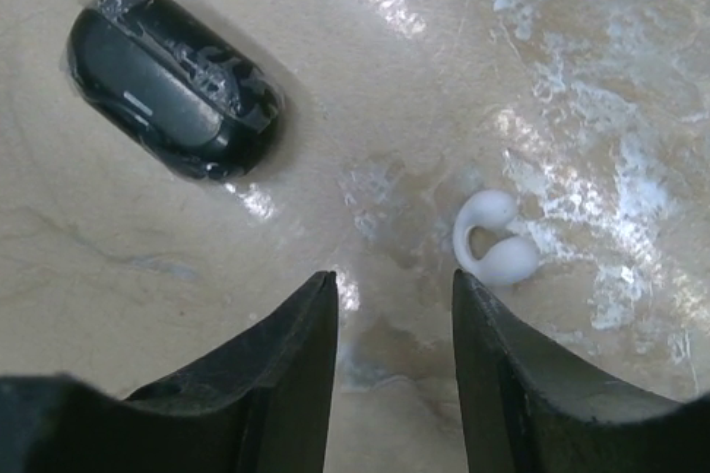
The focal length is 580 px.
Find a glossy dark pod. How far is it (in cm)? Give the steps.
Position in the image: (158, 73)
Opposite edges: (82, 13), (263, 156)
Span in the image = √((263 - 82)² + (156 - 13)²) = 231 px
Physical span ≈ 6.4 cm
Depth = focal length × physical span / span in the image = 580 × 6.4 / 231 = 16.1 cm
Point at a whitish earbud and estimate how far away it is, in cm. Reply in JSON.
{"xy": [512, 260], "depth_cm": 17.2}
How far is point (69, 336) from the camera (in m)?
0.190
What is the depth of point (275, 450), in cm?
7.4
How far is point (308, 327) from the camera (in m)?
0.102
